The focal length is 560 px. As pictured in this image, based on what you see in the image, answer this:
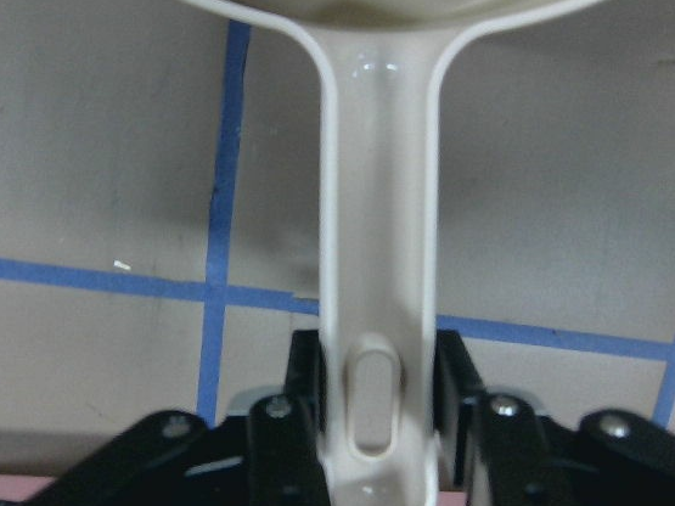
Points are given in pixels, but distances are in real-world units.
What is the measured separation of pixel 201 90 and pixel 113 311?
0.114 metres

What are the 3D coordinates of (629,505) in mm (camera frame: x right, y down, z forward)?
(51, 44, 98)

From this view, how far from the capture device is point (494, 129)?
0.271 m

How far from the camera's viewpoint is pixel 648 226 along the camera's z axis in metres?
0.277

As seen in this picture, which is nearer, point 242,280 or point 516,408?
point 516,408

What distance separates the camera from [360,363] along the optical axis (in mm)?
156

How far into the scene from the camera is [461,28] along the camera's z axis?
0.151m

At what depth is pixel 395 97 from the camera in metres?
0.156

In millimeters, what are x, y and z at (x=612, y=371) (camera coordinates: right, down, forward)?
(140, 61, 289)

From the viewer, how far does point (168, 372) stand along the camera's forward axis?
276 millimetres

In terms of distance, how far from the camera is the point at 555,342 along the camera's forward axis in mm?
285

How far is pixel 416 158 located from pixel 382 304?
4.2 centimetres

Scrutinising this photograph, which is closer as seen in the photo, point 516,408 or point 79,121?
point 516,408

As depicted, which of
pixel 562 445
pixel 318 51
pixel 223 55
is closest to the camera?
pixel 562 445

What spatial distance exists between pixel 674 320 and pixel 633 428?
21.9 centimetres

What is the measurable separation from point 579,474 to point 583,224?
196 millimetres

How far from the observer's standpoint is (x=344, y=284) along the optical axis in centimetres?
15.7

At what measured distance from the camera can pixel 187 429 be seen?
10.1cm

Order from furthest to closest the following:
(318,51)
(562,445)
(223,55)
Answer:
(223,55)
(318,51)
(562,445)

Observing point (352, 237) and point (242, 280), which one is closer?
point (352, 237)

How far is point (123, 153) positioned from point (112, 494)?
21.1 cm

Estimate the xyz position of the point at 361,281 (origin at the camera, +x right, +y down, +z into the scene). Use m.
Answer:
(0.007, 0.008, 0.158)

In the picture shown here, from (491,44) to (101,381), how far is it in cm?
24.8
